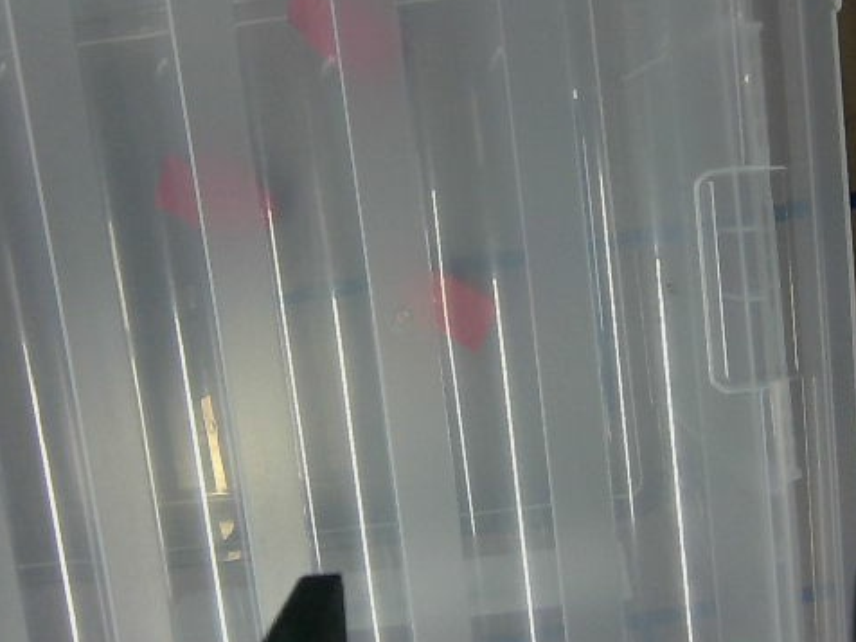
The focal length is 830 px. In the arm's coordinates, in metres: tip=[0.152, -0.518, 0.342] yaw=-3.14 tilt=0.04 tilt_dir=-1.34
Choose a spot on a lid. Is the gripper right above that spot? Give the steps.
Lid: pixel (267, 160)
Going straight down, the gripper lands at: (559, 350)
Offset right in the image ≈ -0.131 m
Offset up in the image ≈ 0.104 m
Image right, in the arm's axes = (cos(yaw), sin(yaw)) = (cos(-3.14), sin(-3.14)) = (-1.000, -0.002)
Image up, in the arm's axes = (-sin(yaw), cos(yaw)) = (0.002, -1.000)
Move = offset right × image right + offset up × image up = -0.131 × (-1.000, -0.002) + 0.104 × (0.002, -1.000) = (0.131, -0.104) m
Target = tip + move = (0.152, -0.518) + (0.131, -0.104) = (0.283, -0.622) m
Length of the move = √(0.131² + (-0.104)²) = 0.167 m
Lined up (within 0.02 m)? 0.167 ≥ 0.02, so no
